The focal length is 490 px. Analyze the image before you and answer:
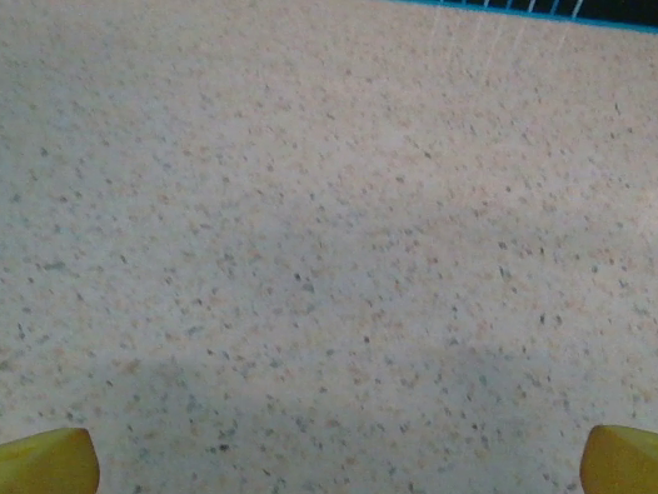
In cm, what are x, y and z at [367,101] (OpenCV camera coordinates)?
(2.2, -8.3, 28.5)

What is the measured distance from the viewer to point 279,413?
0.160 m

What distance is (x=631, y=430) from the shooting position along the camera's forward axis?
85 millimetres

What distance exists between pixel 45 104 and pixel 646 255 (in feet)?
1.010

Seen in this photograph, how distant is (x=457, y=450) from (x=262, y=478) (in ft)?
0.207

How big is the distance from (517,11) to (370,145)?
245 millimetres

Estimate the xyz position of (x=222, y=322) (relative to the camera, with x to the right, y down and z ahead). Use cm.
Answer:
(-4.0, 2.8, 18.2)

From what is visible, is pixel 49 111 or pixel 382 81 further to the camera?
pixel 382 81

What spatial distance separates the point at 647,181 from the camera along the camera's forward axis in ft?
0.841

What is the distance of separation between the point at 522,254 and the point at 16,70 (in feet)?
0.947

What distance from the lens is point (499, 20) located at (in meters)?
0.369

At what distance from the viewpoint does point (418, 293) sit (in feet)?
0.646

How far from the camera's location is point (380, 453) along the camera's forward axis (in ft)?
0.503

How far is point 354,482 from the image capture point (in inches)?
5.79

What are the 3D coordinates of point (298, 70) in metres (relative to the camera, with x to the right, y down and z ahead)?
(-0.019, -0.107, 0.302)

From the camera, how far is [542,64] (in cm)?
33.1

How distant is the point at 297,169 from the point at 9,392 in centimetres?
15.0

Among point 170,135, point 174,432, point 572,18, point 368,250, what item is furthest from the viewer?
point 572,18

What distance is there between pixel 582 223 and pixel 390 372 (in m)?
0.127

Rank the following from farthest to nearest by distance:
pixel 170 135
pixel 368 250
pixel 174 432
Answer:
pixel 170 135 → pixel 368 250 → pixel 174 432

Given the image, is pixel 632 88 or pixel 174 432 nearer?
pixel 174 432

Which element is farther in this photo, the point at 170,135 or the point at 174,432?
the point at 170,135

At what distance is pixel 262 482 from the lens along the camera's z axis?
14.5 centimetres
